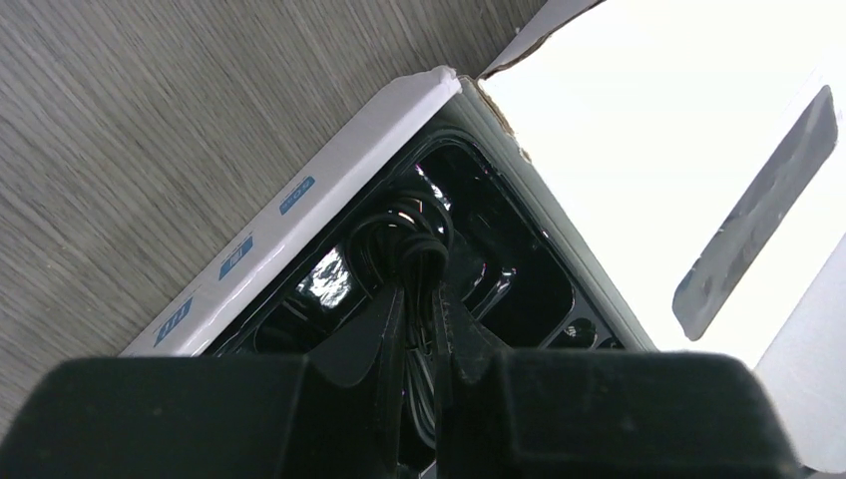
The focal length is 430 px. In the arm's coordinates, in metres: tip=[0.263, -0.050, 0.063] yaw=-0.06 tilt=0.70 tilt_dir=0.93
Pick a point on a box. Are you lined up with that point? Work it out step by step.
Box: pixel (650, 112)
Going straight down, the gripper lands at: (390, 271)
Gap right in the image ≈ 0.096 m
Gap up in the image ≈ 0.061 m
Image right, in the arm's axes = (cos(yaw), sin(yaw)) = (cos(-0.06), sin(-0.06)) = (0.998, -0.060)
Image up, in the arm's axes = (-sin(yaw), cos(yaw)) = (0.060, 0.998)
Move = gap right × image right + gap up × image up = 0.096 × (0.998, -0.060) + 0.061 × (0.060, 0.998) = (0.099, 0.055) m
New position = tip + move = (0.263, -0.050) + (0.099, 0.055) = (0.362, 0.005) m
Distance to move = √(0.099² + 0.055²) = 0.113 m
Lined up (within 0.02 m)? 0.113 ≥ 0.02, so no
